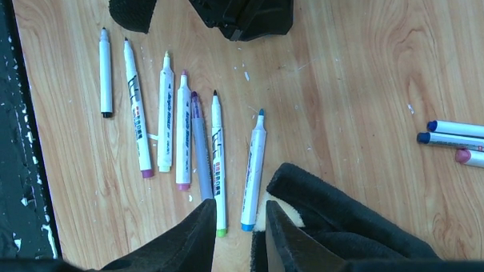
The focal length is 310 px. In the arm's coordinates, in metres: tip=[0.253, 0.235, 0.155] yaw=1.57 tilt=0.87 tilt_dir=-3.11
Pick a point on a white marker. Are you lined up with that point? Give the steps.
White marker: pixel (257, 153)
Spot straight below the gripper: (251, 189)
Offset right in the picture ≈ 0.006 m
Offset up in the picture ≈ 0.033 m
Picture right, in the arm's axes = (cos(yaw), sin(yaw)) = (cos(1.57), sin(1.57)) = (0.001, 1.000)
Picture up, in the arm's axes = (-sin(yaw), cos(yaw)) = (-1.000, 0.001)
Move = offset right · picture right + offset up · picture up = 0.006 · (0.001, 1.000) + 0.033 · (-1.000, 0.001) = (-0.033, 0.006) m
New position = tip + move = (0.253, 0.235) + (-0.033, 0.006) = (0.220, 0.241) m
Distance to move = √((-0.033)² + 0.006²) = 0.034 m
Lined up (within 0.02 m)? 0.034 ≥ 0.02, so no
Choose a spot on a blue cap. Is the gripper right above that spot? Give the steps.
Blue cap: pixel (433, 125)
Spot straight below the gripper: (251, 189)
Offset right in the picture ≈ 0.162 m
Offset up in the picture ≈ 0.058 m
Picture right, in the arm's axes = (cos(yaw), sin(yaw)) = (cos(1.57), sin(1.57)) = (0.001, 1.000)
Picture up, in the arm's axes = (-sin(yaw), cos(yaw)) = (-1.000, 0.001)
Move = offset right · picture right + offset up · picture up = 0.162 · (0.001, 1.000) + 0.058 · (-1.000, 0.001) = (-0.058, 0.162) m
New position = tip + move = (0.253, 0.235) + (-0.058, 0.162) = (0.195, 0.397) m
Distance to move = √((-0.058)² + 0.162²) = 0.172 m
Lined up (within 0.02 m)? 0.172 ≥ 0.02, so no
